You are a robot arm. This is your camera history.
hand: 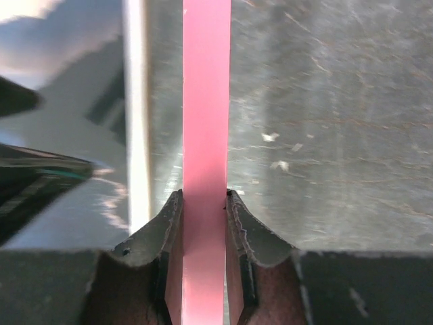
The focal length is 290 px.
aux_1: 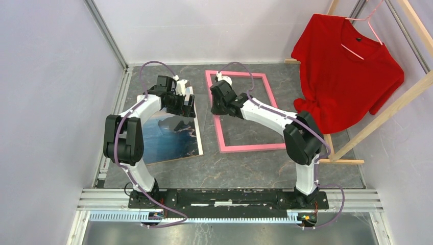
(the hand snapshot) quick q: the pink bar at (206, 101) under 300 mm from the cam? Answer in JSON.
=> {"value": true}
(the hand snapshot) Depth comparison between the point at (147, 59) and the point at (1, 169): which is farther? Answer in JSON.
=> {"value": "point at (147, 59)"}
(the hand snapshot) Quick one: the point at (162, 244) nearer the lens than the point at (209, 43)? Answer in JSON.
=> {"value": true}
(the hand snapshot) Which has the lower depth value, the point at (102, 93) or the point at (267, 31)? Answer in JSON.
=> {"value": "point at (267, 31)"}
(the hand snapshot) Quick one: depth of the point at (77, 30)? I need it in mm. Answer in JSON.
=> {"value_mm": 260}
